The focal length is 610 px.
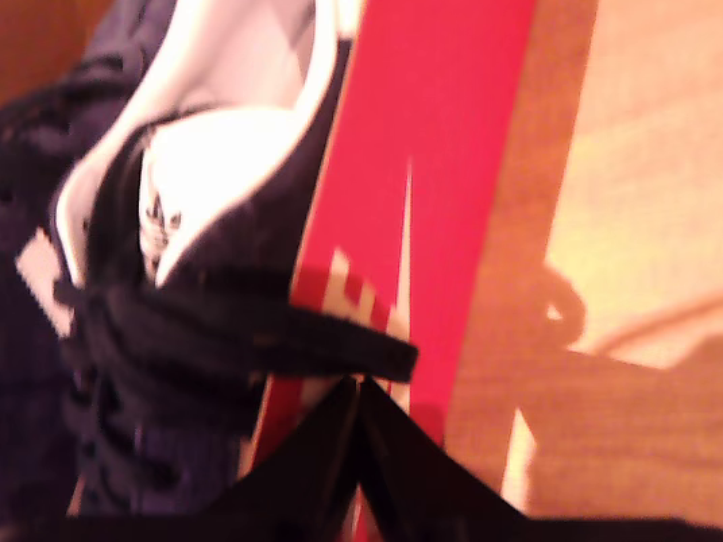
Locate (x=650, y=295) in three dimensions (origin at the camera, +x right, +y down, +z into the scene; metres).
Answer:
(0.077, 0.007, 0.166)

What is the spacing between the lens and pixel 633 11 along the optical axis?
0.615 feet

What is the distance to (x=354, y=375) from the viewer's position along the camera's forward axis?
4.88 inches

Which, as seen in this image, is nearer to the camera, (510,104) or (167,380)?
(167,380)

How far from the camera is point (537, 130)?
195 millimetres

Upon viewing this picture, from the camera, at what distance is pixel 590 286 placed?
17.5 cm

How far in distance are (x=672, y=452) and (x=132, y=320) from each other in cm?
13.1

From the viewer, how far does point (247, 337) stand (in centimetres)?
11.3

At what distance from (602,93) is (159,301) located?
14.3 cm

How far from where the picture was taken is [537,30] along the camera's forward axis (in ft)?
0.67

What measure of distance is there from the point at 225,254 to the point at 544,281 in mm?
100

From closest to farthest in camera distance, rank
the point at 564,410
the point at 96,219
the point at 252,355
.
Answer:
the point at 252,355, the point at 96,219, the point at 564,410

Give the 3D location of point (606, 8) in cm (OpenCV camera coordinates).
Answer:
(7.6, -8.2, 19.3)

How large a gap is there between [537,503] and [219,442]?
0.09 m

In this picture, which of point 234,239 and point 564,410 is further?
point 564,410

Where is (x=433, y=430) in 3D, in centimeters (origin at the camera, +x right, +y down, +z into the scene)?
(2.1, 4.6, 18.0)

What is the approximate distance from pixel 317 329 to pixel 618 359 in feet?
0.31

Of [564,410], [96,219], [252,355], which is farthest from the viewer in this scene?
[564,410]

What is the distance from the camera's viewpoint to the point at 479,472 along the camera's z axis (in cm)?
17.9

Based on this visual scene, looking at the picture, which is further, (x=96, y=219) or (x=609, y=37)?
(x=609, y=37)

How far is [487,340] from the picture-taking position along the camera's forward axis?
7.35 inches

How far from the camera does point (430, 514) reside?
0.259 feet

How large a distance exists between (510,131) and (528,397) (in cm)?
8.5
